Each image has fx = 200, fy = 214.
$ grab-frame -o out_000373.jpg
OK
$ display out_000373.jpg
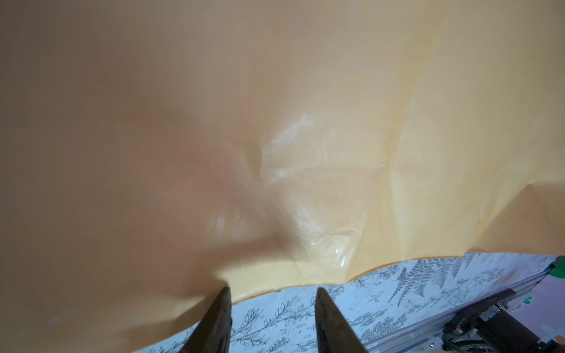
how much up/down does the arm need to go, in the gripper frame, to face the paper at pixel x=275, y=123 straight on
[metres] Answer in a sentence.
You need 0.074 metres up.
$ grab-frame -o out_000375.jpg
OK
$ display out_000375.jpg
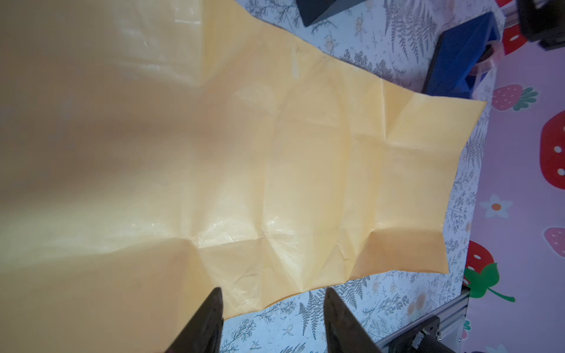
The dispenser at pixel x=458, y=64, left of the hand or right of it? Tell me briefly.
Should be right.
